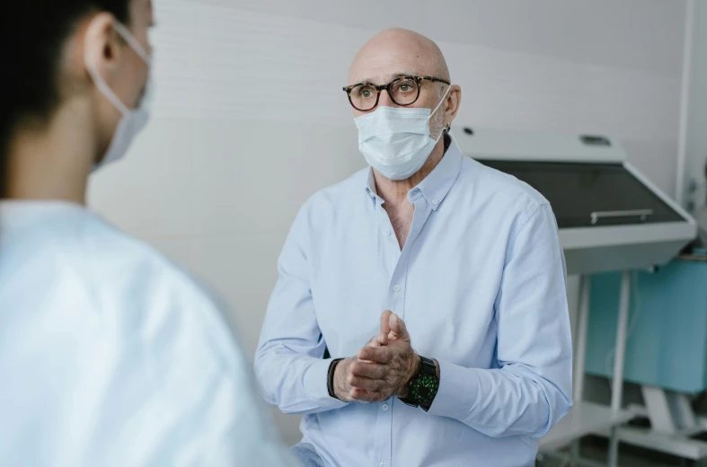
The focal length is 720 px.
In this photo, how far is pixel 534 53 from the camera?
3.09 metres

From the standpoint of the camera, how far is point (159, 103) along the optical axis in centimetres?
196

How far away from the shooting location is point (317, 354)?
169cm

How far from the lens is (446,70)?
1.70 meters

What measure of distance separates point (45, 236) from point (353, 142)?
1.91m

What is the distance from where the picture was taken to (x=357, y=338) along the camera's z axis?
1.59 meters

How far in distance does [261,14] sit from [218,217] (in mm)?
616

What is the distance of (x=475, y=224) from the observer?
1.58 metres

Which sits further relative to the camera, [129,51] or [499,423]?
[499,423]

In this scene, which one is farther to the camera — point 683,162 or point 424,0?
point 683,162

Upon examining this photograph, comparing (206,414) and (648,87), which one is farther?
(648,87)

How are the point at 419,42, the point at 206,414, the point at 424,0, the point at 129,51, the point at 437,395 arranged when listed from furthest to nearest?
the point at 424,0 → the point at 419,42 → the point at 437,395 → the point at 129,51 → the point at 206,414

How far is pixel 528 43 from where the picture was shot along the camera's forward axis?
10.0 feet

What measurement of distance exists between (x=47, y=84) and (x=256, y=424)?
11.9 inches

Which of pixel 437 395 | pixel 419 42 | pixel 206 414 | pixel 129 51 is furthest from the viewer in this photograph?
pixel 419 42

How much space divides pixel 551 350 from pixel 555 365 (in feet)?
0.11

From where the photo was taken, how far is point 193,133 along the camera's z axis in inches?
79.7

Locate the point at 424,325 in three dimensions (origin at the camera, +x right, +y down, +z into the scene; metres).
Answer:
(0.15, 0.20, 1.54)

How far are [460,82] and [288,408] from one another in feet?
5.29

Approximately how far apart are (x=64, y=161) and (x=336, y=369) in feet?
3.19

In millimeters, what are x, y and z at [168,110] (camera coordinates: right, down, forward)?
(-505, -337, 1976)

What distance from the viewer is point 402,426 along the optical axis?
1.49 m

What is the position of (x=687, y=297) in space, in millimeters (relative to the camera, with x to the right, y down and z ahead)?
(1471, 283, 3189)
